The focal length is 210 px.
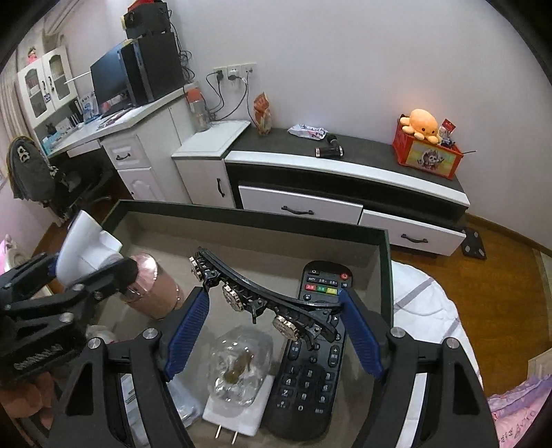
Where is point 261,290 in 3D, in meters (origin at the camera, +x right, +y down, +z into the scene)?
(-0.005, 0.027, 0.103)

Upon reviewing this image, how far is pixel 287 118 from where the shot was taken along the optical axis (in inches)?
40.59

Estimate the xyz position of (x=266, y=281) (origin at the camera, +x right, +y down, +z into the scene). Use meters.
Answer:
(-0.005, 0.041, 0.191)

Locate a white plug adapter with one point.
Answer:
[235, 418]

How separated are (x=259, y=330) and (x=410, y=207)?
92.2cm

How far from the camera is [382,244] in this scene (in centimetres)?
15.0

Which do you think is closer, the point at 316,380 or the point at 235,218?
the point at 316,380

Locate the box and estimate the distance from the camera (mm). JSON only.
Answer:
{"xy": [255, 220], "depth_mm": 178}

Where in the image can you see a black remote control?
(314, 354)

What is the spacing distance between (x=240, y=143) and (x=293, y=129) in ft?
0.941

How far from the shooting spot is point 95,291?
86mm

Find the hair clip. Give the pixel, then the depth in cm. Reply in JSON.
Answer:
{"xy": [262, 296], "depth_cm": 10.1}

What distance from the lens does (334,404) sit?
11.6cm

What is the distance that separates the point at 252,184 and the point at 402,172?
2.316ft

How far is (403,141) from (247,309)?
1007mm

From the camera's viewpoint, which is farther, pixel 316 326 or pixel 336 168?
pixel 336 168

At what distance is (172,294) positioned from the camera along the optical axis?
0.164 metres

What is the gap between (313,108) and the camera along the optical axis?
3.110ft

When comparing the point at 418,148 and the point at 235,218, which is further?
the point at 418,148

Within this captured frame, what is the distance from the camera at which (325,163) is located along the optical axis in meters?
0.830

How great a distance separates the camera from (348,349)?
14.4cm

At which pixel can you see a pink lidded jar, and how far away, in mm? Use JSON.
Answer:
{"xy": [153, 285], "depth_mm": 138}
